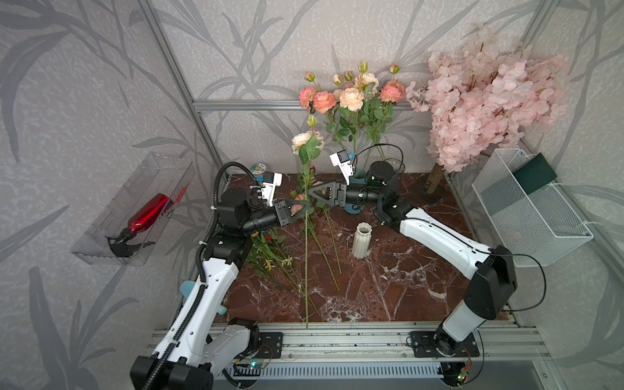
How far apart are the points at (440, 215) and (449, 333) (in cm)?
55.1
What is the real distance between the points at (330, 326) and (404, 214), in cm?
49.4
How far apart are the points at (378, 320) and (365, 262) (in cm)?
20.7
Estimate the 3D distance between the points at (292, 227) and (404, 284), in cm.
49.7
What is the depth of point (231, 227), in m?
0.54
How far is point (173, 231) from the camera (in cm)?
88.5
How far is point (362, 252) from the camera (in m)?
0.90
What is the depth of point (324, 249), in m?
0.97
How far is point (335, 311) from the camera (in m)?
0.82
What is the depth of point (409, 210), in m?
0.58
